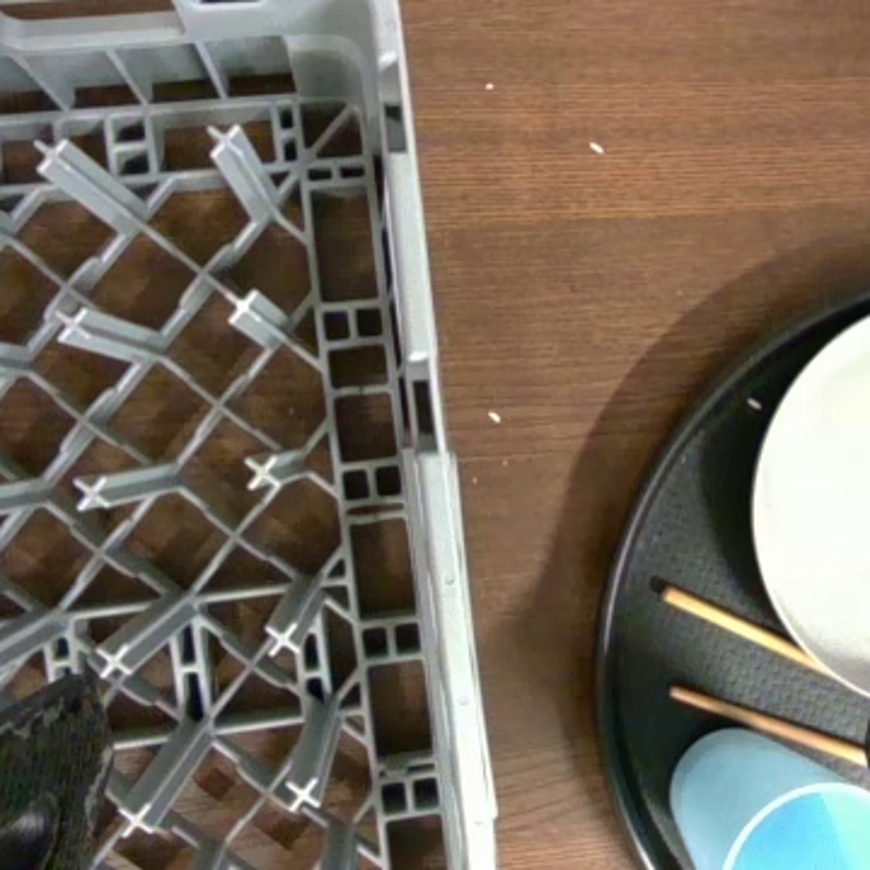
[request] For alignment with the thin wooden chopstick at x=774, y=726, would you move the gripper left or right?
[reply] right
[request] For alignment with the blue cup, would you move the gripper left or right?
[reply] right
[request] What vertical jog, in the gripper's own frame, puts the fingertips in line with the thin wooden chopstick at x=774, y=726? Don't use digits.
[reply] twenty-one centimetres down
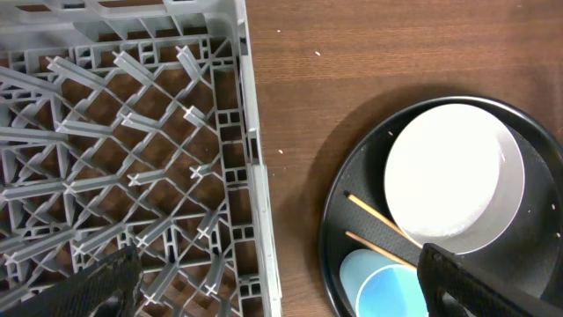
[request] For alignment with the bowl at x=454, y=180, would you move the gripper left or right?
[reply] right
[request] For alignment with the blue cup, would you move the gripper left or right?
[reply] right
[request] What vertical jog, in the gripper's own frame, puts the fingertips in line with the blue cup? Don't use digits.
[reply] nineteen centimetres down
